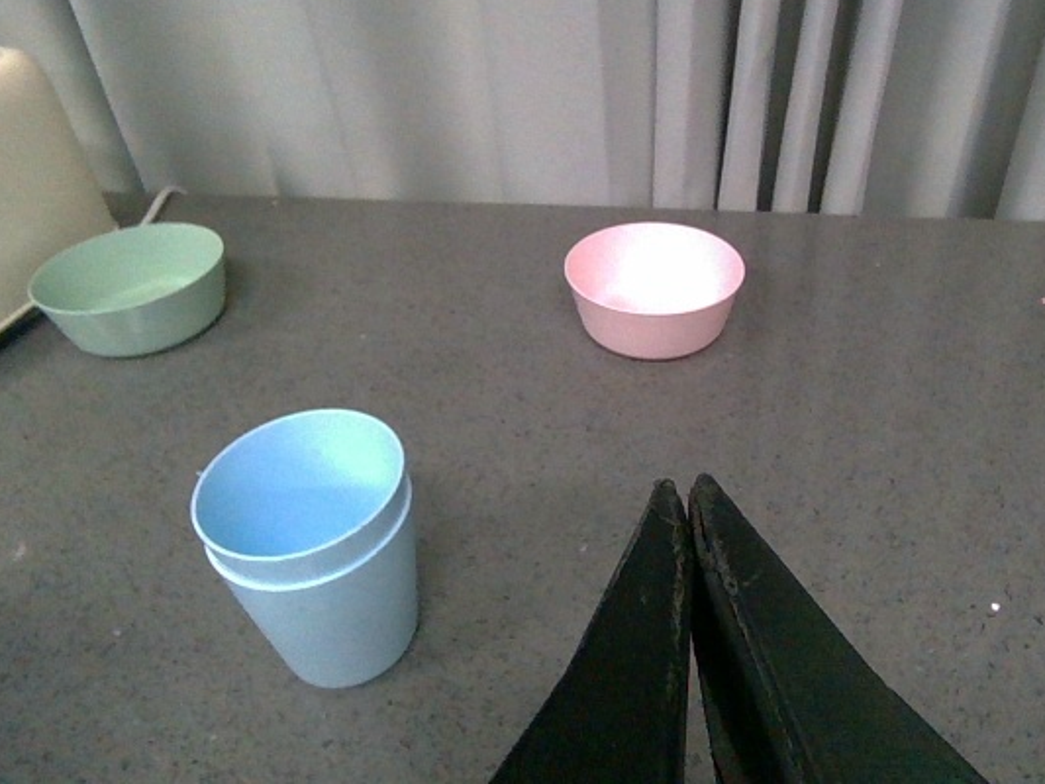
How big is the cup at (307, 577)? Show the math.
Real size ≈ 11.1 cm
Edge pixels: (295, 414), (315, 685)
Size in pixels = √((315 - 295)² + (685 - 414)²) = 272 px
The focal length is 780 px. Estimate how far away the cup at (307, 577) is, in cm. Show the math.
Distance from the camera = focal length × real size / size in pixels = 780 × 11.1 / 272 = 31.8 cm
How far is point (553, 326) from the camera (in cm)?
55.0
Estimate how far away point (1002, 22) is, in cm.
59.6
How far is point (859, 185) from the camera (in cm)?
67.6
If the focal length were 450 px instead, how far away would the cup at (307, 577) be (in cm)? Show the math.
Distance from the camera = focal length × real size / size in pixels = 450 × 11.1 / 272 = 18.4 cm
